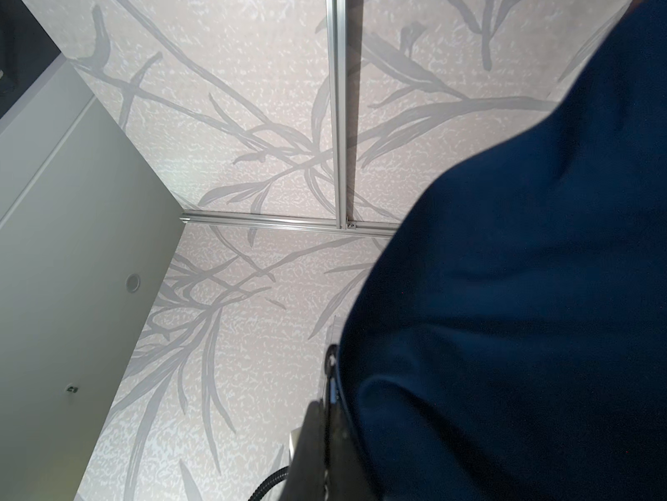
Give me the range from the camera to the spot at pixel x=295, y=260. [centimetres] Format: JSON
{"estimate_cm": 88.1}
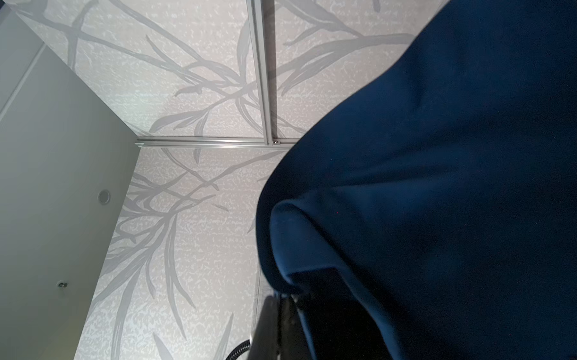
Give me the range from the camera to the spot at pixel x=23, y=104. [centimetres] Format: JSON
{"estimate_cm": 131.2}
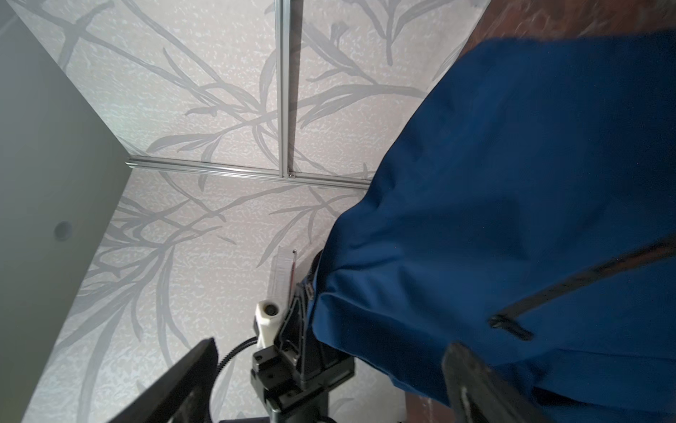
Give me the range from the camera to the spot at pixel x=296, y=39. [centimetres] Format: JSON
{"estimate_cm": 54.6}
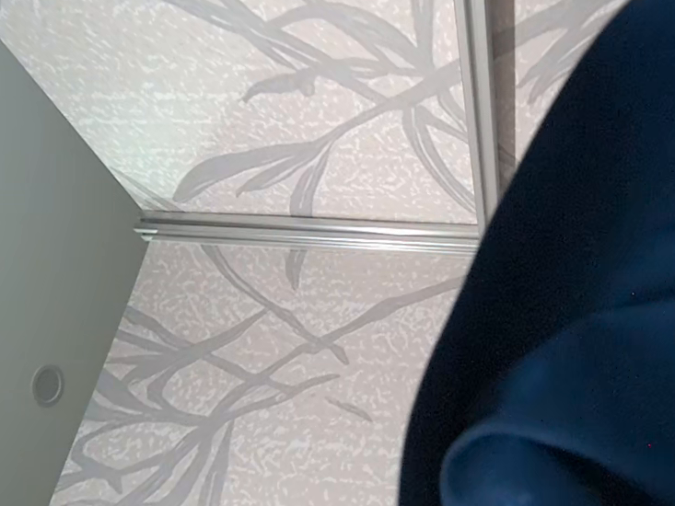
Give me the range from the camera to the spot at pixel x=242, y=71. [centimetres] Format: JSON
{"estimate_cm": 79.7}
